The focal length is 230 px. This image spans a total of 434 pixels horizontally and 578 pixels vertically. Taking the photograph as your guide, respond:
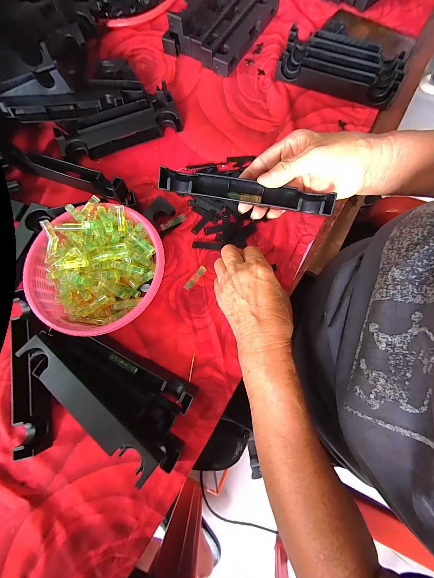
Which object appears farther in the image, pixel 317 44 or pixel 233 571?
pixel 233 571

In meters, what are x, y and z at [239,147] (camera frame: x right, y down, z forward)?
(0.037, -0.237, 0.390)

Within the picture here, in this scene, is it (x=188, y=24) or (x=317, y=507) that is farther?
(x=188, y=24)

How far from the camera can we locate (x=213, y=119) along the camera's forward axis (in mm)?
405

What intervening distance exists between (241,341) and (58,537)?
0.296 metres

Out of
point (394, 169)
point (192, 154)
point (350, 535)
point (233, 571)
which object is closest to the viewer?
point (350, 535)

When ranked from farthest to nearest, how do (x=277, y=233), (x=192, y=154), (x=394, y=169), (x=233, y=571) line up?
(x=233, y=571), (x=192, y=154), (x=277, y=233), (x=394, y=169)

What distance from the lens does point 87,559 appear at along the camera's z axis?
0.249 m

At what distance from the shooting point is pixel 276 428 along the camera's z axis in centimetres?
20.8

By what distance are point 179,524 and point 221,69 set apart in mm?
895

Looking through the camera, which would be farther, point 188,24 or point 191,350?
point 188,24

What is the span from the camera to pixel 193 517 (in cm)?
51.9

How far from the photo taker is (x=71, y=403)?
0.250 m

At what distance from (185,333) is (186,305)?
3.8 cm

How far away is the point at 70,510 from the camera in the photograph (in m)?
0.267

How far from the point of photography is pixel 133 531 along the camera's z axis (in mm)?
257

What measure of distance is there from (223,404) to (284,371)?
0.111 meters

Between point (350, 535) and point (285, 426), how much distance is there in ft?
0.282

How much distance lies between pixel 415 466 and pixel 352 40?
609 millimetres

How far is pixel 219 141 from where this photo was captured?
394mm

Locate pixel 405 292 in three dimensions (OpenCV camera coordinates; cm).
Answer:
(15.6, 0.3, 19.4)

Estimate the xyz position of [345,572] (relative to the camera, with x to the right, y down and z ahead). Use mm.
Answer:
(91, 202, 167)

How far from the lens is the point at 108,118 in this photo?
381mm
